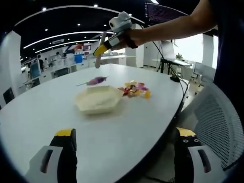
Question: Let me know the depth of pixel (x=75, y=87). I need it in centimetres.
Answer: 53.2

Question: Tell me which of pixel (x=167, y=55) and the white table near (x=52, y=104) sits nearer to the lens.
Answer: white table near (x=52, y=104)

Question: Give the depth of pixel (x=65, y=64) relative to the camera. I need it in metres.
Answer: 2.049

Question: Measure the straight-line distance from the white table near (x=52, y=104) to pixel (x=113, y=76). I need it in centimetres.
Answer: 51.5

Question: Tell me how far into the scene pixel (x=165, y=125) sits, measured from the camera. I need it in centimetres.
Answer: 23.2

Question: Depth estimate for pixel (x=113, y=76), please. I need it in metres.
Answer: 0.712

